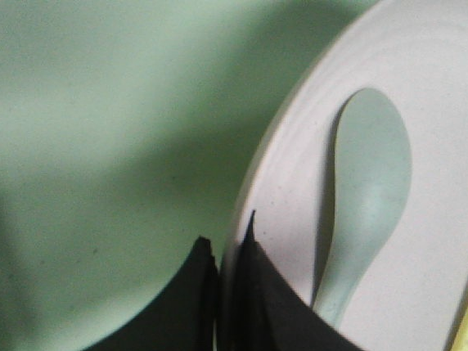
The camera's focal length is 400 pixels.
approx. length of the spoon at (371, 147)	8.3 centimeters
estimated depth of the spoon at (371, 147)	16.6 centimeters
